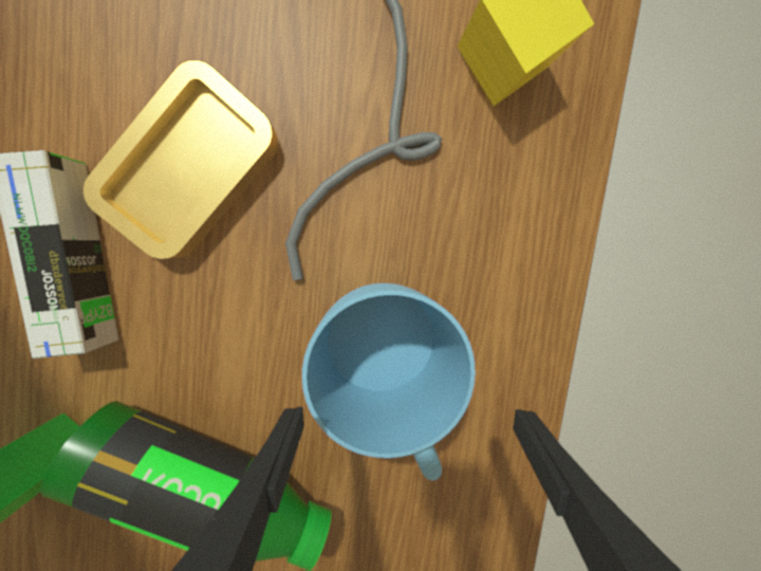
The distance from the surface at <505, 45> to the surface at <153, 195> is 7.7 in.
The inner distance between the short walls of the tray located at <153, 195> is 3.1 in.
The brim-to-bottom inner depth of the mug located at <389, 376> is 2.3 in.
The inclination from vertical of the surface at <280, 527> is 48°.
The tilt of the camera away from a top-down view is 8°.
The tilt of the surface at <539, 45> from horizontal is 0°.
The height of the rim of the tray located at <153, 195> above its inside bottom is 0.3 in.
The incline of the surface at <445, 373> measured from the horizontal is 86°.
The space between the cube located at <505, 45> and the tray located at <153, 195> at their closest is 4.5 in.
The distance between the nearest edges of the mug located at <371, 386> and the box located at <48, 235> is 4.6 in.
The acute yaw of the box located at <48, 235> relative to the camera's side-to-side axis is 85°.
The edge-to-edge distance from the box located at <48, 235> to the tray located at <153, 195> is 0.3 in.
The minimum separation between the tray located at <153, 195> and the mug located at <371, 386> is 3.2 in.
